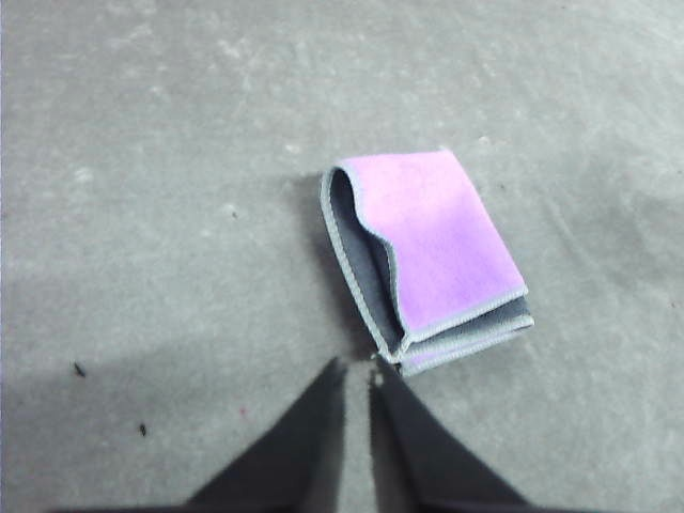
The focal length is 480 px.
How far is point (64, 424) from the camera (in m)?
0.21
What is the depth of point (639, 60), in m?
0.61
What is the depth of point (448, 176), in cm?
33.2
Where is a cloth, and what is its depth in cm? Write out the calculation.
Pixel: (435, 282)
Edge pixels: (380, 155), (466, 353)
Size in pixels = √((466 - 380)² + (353 - 155)²) = 216 px
True size ≈ 13.2 cm
Distance = focal length × true size / size in pixels = 480 × 13.2 / 216 = 29.3 cm
